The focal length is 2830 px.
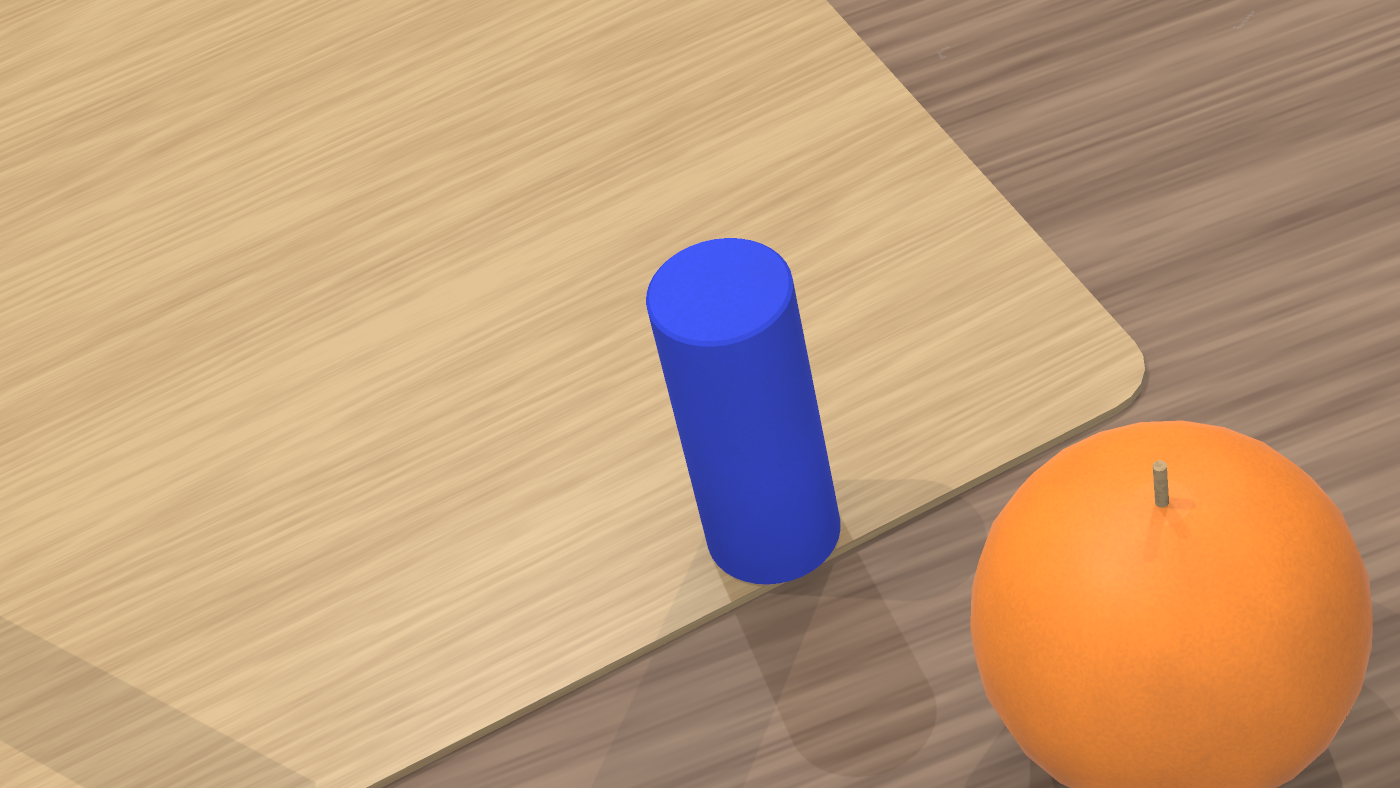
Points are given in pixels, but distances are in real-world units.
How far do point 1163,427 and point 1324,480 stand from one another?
80 mm

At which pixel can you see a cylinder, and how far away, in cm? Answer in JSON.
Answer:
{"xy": [745, 408], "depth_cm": 55.3}

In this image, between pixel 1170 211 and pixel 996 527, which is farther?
pixel 1170 211

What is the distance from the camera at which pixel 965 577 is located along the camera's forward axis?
0.591m

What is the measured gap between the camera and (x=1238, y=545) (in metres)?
0.502

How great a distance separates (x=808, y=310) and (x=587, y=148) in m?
0.082

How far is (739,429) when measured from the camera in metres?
0.558

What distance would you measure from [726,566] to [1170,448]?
4.51 inches

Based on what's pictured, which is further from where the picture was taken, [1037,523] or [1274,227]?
[1274,227]

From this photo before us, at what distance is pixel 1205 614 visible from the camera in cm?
49.8

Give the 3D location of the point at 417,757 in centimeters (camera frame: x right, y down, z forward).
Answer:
(-5.8, 7.4, 58.0)

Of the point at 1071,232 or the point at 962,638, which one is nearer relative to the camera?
the point at 962,638

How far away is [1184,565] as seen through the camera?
19.71 inches

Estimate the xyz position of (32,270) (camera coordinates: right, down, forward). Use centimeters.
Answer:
(-16.4, -3.0, 69.7)

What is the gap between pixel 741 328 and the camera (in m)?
0.541

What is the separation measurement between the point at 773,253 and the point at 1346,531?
0.121m

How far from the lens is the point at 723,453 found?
0.564 metres

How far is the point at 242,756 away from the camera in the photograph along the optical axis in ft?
1.928
